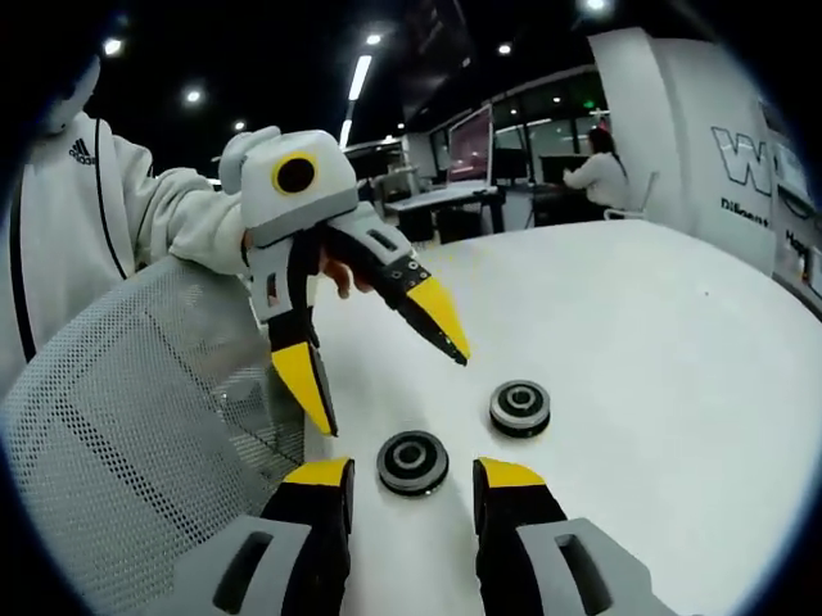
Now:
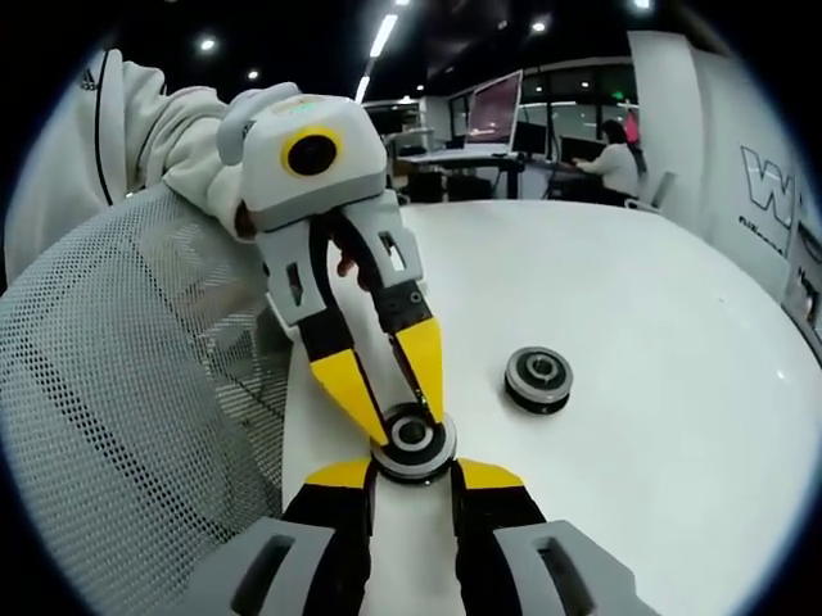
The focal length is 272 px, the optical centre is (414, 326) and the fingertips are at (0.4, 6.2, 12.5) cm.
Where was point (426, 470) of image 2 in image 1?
[425, 482]
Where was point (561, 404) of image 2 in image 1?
[543, 426]
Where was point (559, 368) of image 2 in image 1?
[536, 396]
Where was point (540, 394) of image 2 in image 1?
[521, 421]
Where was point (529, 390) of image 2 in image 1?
[511, 420]
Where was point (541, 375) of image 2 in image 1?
[520, 405]
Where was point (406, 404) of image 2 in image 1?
[403, 433]
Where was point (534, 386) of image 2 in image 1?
[516, 416]
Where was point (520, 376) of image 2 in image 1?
[502, 409]
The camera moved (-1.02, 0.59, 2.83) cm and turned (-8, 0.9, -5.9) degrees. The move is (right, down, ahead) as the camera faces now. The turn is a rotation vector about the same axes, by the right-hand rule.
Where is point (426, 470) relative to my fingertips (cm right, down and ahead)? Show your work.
In image 1: (425, 482)
Lens distortion: too large to triangulate
Depth by eye: about 10.8 cm
Right of the camera: about 0.5 cm
Down from the camera: about 6.4 cm
Offset = (right, down, depth) - fingertips = (0.5, 6.4, 10.8) - (0.4, 6.2, 12.5) = (0.1, 0.2, -1.7) cm
If I closed now, would that point be between the fingertips? yes
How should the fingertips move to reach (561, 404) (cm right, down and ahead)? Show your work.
In image 1: (543, 426)
Lens distortion: too large to triangulate
Depth by eye: about 13.8 cm
Right of the camera: about 8.6 cm
Down from the camera: about 4.6 cm
Offset = (right, down, depth) - fingertips = (8.6, 4.6, 13.8) - (0.4, 6.2, 12.5) = (8.2, -1.6, 1.3) cm
If I closed now, would that point be between the fingertips? no
